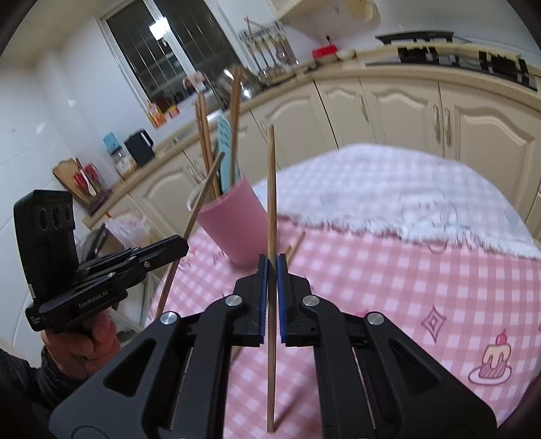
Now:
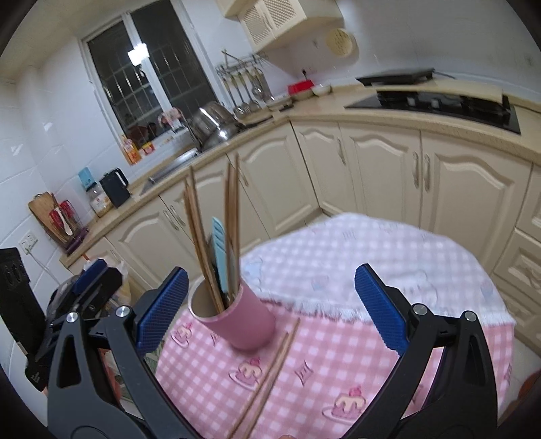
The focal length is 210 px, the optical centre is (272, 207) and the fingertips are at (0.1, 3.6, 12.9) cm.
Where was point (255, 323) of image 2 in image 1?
[253, 221]
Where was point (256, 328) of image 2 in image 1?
[256, 231]
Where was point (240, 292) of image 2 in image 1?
[239, 181]
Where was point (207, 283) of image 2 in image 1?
[209, 186]
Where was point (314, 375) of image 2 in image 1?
[315, 292]
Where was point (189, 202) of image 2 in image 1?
[201, 121]
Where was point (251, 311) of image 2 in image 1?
[250, 208]
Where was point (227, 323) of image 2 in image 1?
[223, 215]
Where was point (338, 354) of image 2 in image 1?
[344, 269]
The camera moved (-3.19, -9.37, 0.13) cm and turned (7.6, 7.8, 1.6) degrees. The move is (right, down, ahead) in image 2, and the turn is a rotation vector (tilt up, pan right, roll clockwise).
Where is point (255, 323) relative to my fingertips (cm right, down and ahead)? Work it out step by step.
Match in image 1: (253, 221)
Lens distortion: too large to triangulate
Estimated depth ≈ 23.6 cm
Right of the camera ≈ -2.2 cm
Down from the camera ≈ 14.6 cm
Offset = (right, down, depth) - fingertips = (-2.2, 14.6, 23.6) - (0.1, 3.6, 12.9) = (-2.3, 11.0, 10.7) cm
Between the fingers? no
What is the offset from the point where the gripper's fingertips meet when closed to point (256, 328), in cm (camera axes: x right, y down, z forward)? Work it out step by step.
Match in image 1: (256, 231)
Lens distortion: too large to triangulate
Estimated depth ≈ 23.9 cm
Right of the camera ≈ -2.0 cm
Down from the camera ≈ 15.7 cm
Offset = (right, down, depth) - fingertips = (-2.0, 15.7, 23.9) - (0.1, 3.6, 12.9) = (-2.1, 12.1, 11.0) cm
Between the fingers? no
